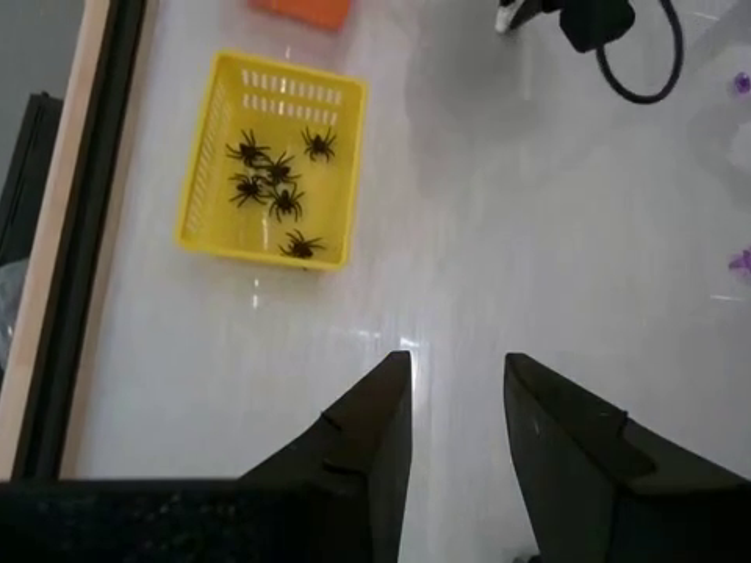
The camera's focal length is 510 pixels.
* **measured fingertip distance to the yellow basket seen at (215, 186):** 33.1 cm
